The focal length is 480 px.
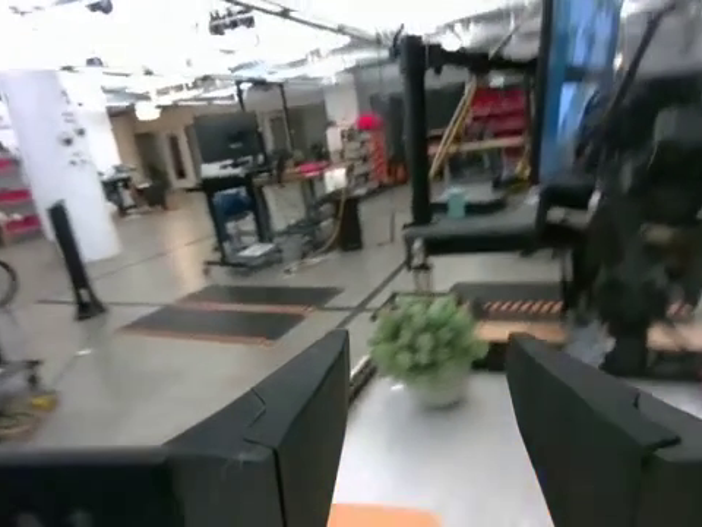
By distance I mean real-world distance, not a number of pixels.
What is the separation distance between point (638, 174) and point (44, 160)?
5.080 meters

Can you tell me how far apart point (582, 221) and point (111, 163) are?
585.2 cm

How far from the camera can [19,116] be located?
4264 millimetres

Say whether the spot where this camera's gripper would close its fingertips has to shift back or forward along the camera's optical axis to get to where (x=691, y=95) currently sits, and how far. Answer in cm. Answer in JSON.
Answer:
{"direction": "forward", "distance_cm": 24.9}

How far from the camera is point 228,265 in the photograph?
4.854 metres

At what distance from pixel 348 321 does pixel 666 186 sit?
2864 mm

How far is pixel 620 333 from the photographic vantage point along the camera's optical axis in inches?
24.27

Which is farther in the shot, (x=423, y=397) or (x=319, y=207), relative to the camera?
(x=319, y=207)

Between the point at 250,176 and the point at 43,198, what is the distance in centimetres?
183.2

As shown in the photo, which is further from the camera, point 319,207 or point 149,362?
point 319,207

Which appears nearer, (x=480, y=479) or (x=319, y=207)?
(x=480, y=479)

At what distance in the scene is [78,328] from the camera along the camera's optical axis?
12.671 feet

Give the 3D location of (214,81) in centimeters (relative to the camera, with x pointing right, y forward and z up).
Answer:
(-151.3, 541.9, 203.4)

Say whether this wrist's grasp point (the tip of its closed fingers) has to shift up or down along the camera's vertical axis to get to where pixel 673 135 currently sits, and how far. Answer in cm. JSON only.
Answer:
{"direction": "up", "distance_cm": 11.3}

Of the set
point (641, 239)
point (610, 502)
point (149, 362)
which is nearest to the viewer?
point (610, 502)

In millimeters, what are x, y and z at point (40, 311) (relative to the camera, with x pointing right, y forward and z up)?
(-2716, 4340, -418)

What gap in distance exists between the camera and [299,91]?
217.12 inches

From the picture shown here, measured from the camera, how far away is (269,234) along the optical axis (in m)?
4.872

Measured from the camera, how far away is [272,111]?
218.80 inches

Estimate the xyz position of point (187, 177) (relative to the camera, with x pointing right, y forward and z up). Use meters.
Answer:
(-1.895, 5.709, 1.003)

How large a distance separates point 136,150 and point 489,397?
574.4 cm

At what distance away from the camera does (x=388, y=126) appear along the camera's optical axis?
5.378m

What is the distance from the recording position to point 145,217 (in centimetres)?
567.3

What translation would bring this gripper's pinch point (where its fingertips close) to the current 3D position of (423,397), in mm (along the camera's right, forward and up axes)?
(77, 504, -155)

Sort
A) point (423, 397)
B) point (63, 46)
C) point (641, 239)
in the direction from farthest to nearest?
point (63, 46)
point (423, 397)
point (641, 239)

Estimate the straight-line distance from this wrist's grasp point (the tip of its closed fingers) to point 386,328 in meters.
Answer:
0.524

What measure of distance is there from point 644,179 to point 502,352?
410 millimetres
